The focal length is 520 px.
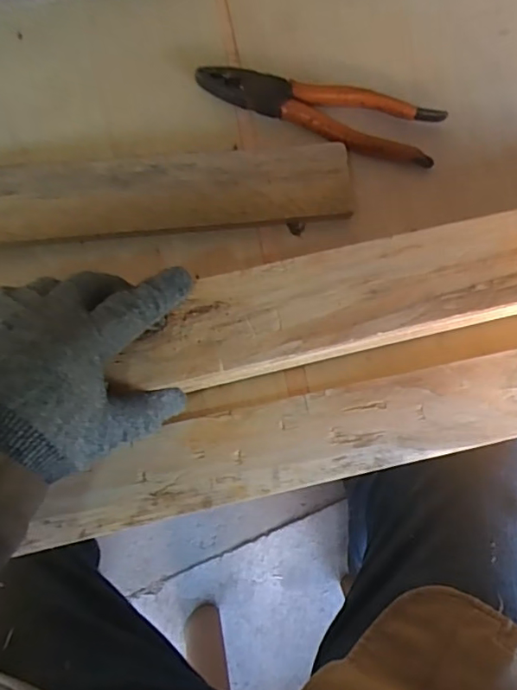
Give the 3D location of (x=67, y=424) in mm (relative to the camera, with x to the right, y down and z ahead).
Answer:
(-98, 41, 268)

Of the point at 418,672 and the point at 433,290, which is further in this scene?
the point at 418,672

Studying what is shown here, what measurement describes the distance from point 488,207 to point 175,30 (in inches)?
11.73

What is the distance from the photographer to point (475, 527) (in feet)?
1.41

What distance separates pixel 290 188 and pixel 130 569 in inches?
30.90

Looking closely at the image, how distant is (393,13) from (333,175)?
17.1 centimetres

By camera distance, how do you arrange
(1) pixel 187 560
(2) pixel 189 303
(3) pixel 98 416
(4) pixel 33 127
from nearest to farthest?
1. (3) pixel 98 416
2. (2) pixel 189 303
3. (4) pixel 33 127
4. (1) pixel 187 560

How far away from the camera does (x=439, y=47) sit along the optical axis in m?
0.44

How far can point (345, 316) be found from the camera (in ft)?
1.09

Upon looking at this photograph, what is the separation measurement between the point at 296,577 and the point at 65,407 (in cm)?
78.2

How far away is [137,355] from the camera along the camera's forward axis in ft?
1.05

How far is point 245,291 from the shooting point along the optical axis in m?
0.33

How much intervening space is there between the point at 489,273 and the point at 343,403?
129 millimetres

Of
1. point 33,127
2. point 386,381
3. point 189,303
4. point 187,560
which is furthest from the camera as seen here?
point 187,560

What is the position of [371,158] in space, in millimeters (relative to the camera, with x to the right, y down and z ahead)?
(89, -147, 409)

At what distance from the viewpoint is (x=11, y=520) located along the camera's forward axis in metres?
0.26

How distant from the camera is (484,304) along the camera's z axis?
337 mm

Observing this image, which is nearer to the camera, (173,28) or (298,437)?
(298,437)

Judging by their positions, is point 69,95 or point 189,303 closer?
point 189,303

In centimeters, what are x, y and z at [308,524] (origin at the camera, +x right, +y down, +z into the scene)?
(9.0, 32.5, 94.0)

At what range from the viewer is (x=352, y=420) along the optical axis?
360mm

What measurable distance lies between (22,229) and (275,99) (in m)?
0.22

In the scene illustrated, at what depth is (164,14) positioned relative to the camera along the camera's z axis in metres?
0.43
